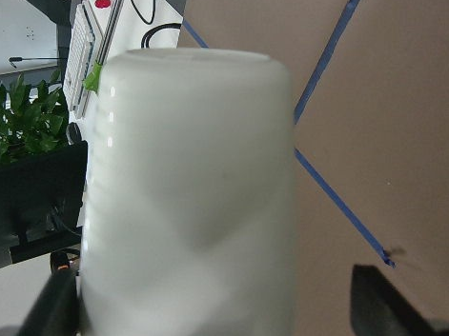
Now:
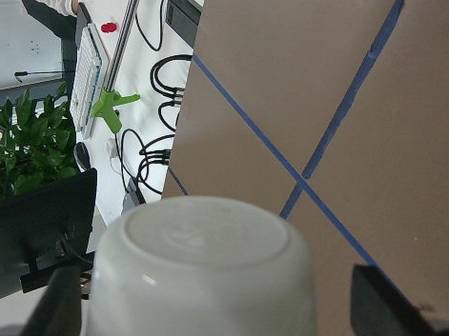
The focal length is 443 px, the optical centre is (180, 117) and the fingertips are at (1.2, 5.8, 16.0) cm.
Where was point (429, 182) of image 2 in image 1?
[402, 128]
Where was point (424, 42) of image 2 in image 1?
out of view
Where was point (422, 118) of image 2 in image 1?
[396, 65]
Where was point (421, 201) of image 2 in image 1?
[395, 147]
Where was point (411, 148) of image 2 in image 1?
[386, 95]
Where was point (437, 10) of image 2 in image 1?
out of view
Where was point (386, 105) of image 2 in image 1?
[363, 54]
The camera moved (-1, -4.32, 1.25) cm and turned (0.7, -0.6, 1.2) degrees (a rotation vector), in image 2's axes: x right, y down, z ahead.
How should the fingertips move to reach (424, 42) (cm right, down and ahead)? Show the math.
Same point in image 1: out of view, so can't triangulate
Depth ≈ 32.5 cm
Right of the camera = (x - centre x) * depth / focal length = (424 - 180) * 32.5 / 443 = 17.9 cm
Down from the camera = (y - centre y) * depth / focal length = (42 - 117) * 32.5 / 443 = -5.5 cm
From the fingertips = (right, down, depth) - fingertips = (17.9, -5.5, 32.5) - (1.2, 5.8, 16.0) = (16.7, -11.3, 16.5) cm
Between the fingers? no
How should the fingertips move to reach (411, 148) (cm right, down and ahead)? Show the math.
Same point in image 1: (386, 95)
Lens distortion: small
With the camera's turn undone = (386, 95) rotated by (-0.7, 0.6, -1.2) degrees = (391, 96)
Shift in y = 96 - 148 = -52 px
Pixels from centre = 96 - 117 = -21 px
Depth = (focal length * move down - pixels from centre * move ahead) / shift = (443 * (-4.32) - (-21) * 1.25) / (-52) = (-1913.76 - (-26.25)) / (-52) = -1887.51 / (-52) = 36.3 cm
Right of the camera = (x - centre x) * depth / focal length = (411 - 180) * 36.3 / 443 = 18.9 cm
Down from the camera = (y - centre y) * depth / focal length = (148 - 117) * 36.3 / 443 = 2.5 cm
From the fingertips = (right, down, depth) - fingertips = (18.9, 2.5, 36.3) - (1.2, 5.8, 16.0) = (17.7, -3.3, 20.3) cm
Between the fingers? no
